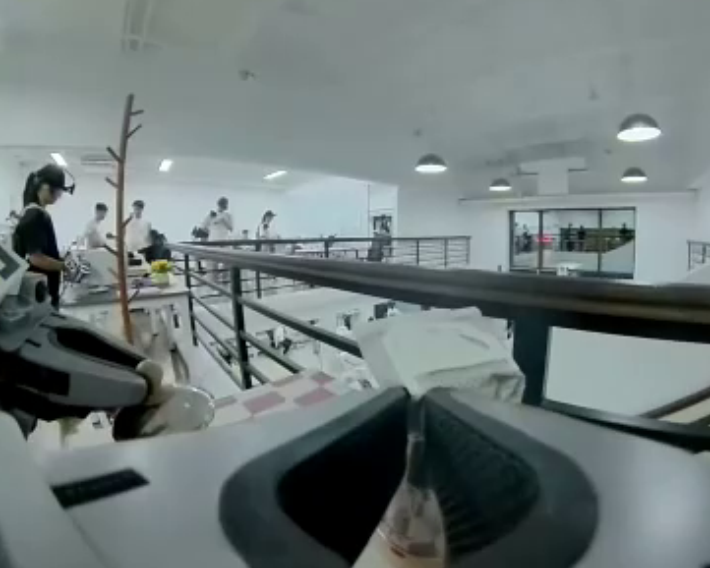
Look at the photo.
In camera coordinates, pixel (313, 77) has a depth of 348.1 centimeters.
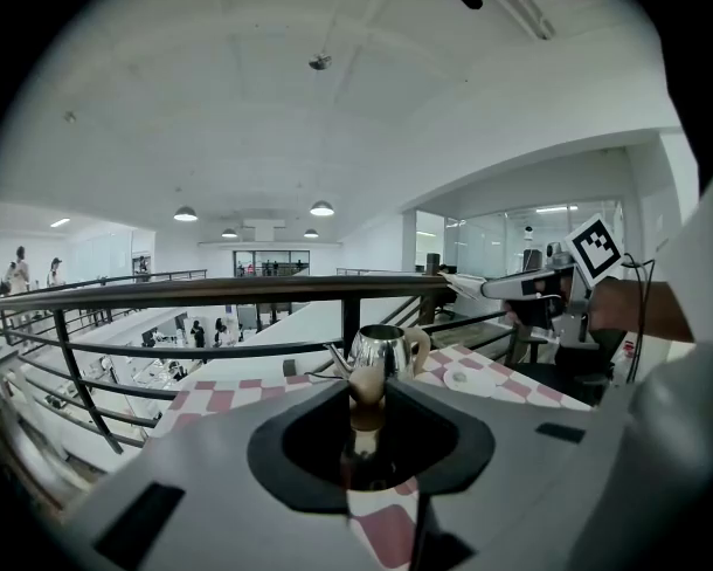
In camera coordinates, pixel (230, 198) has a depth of 417.4 centimeters.
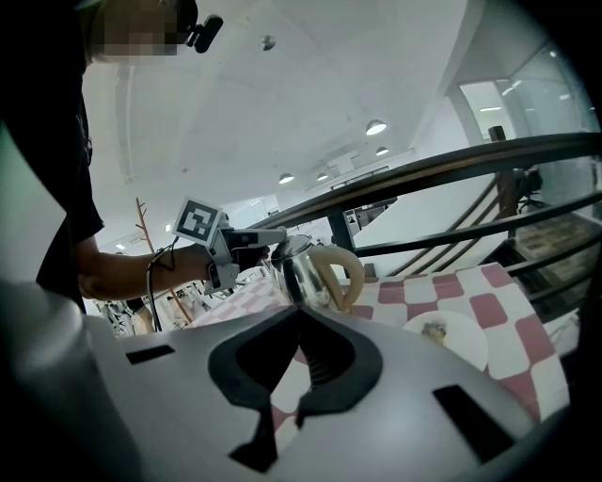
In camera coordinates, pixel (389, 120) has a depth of 331.7 centimeters.
